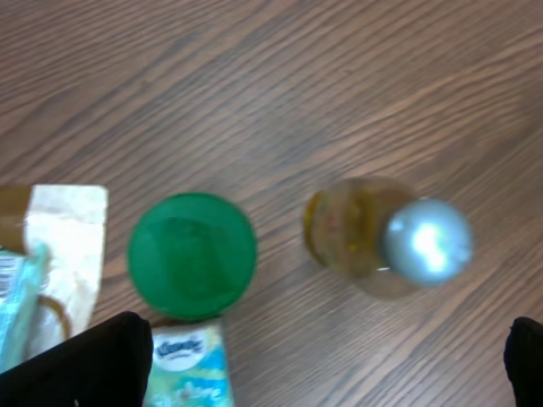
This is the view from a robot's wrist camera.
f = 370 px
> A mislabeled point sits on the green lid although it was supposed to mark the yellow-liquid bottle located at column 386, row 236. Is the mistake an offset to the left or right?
left
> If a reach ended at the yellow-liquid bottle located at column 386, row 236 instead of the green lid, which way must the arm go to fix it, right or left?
left
